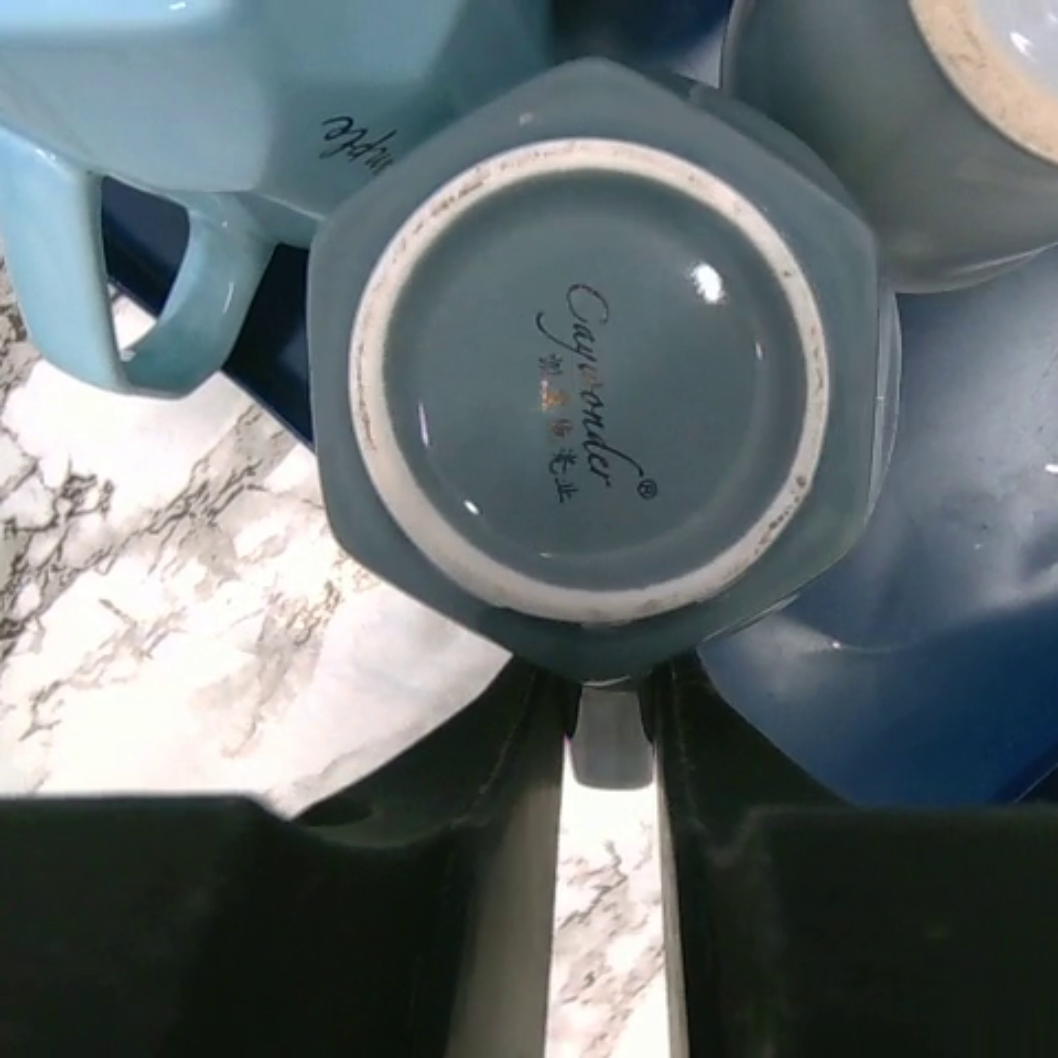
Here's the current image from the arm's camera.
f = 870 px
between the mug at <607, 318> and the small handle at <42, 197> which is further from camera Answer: The small handle sits farther back.
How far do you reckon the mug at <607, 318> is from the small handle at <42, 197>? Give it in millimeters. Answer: It comes to 80 mm.
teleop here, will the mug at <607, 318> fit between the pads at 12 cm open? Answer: yes
